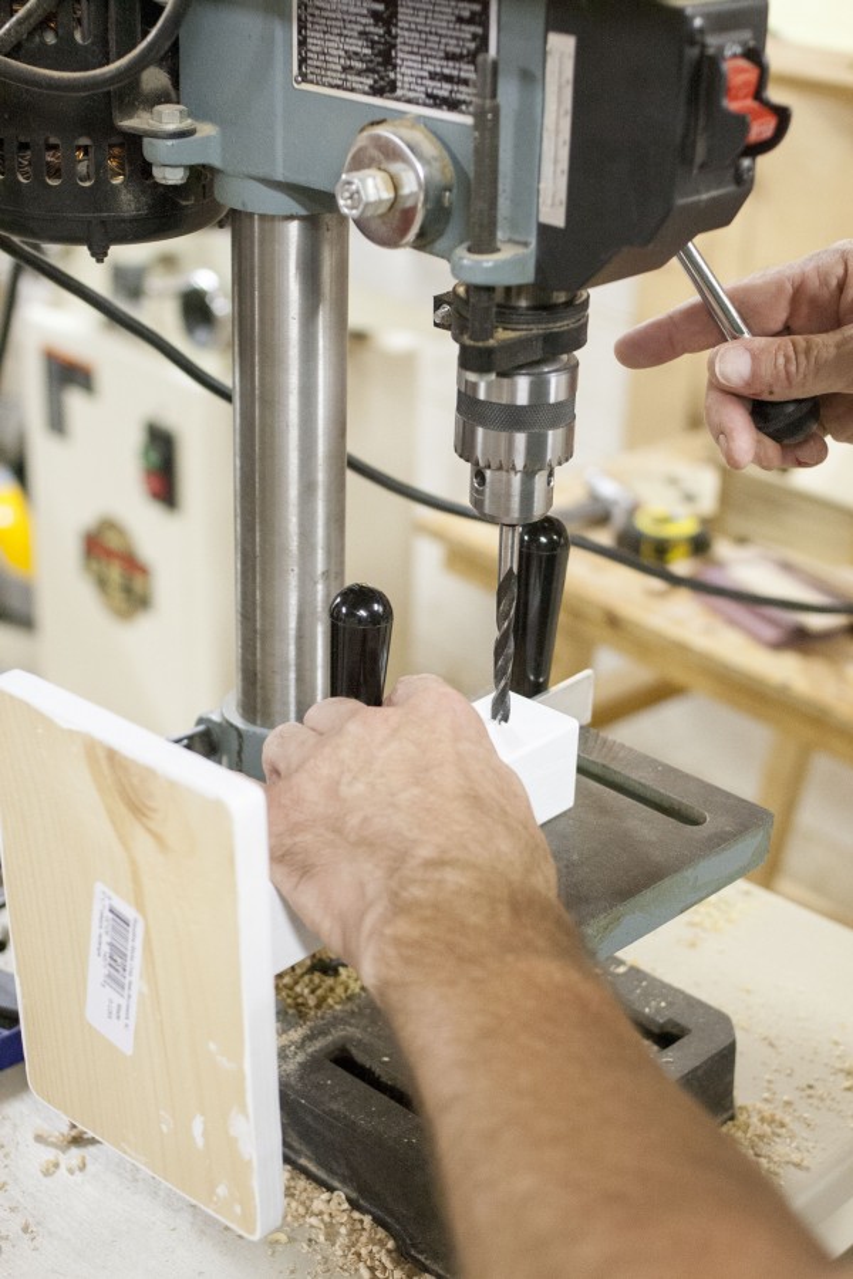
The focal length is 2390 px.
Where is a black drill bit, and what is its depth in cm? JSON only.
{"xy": [505, 618], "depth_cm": 101.1}
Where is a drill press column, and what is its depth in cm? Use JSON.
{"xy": [287, 455], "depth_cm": 102.6}
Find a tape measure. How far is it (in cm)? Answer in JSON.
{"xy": [663, 535], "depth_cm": 199.6}
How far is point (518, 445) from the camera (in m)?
0.932
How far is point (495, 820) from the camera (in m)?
0.951
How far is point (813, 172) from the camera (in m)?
2.291
